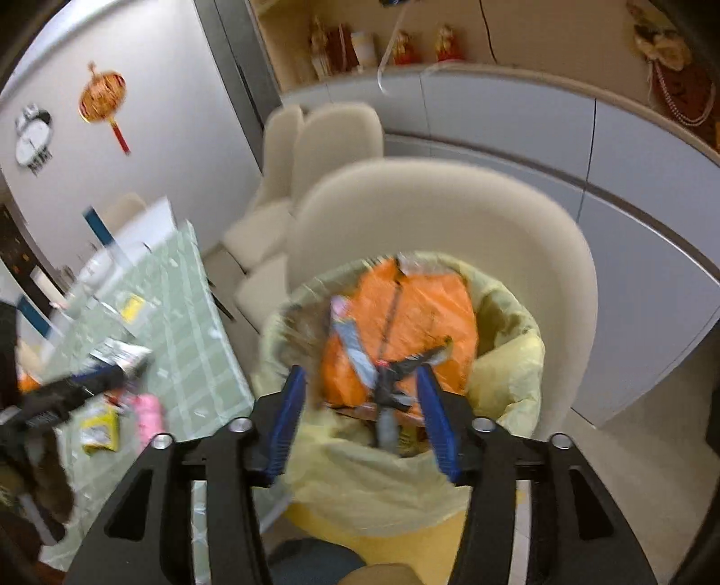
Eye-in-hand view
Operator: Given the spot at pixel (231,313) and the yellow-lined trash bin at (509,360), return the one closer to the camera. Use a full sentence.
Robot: Between the spot at pixel (231,313) and the yellow-lined trash bin at (509,360), the one closer to the camera is the yellow-lined trash bin at (509,360).
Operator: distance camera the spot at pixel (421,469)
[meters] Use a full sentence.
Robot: The range from the camera to the spot at pixel (421,469) is 0.131 meters.
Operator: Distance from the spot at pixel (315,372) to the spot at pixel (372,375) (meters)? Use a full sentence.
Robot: The spot at pixel (372,375) and the spot at pixel (315,372) sit about 0.057 meters from each other.
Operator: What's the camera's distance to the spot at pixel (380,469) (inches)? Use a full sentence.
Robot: From where the picture was taken, the spot at pixel (380,469) is about 5.3 inches away.
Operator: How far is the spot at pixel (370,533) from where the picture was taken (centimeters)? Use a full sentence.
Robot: The distance from the camera to the spot at pixel (370,533) is 17.4 centimeters.
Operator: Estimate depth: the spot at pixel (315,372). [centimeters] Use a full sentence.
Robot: Along the camera's viewing axis, the spot at pixel (315,372) is 24.2 centimeters out.
